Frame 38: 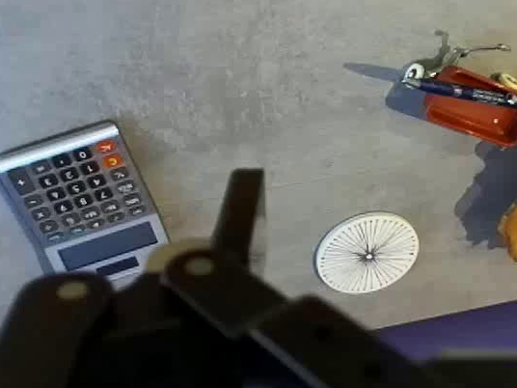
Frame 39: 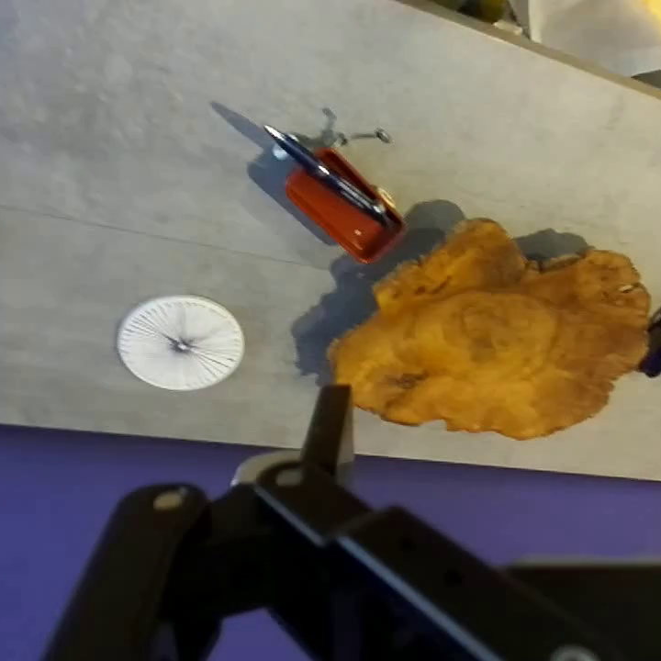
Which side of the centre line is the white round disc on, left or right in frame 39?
left
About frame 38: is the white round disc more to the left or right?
right
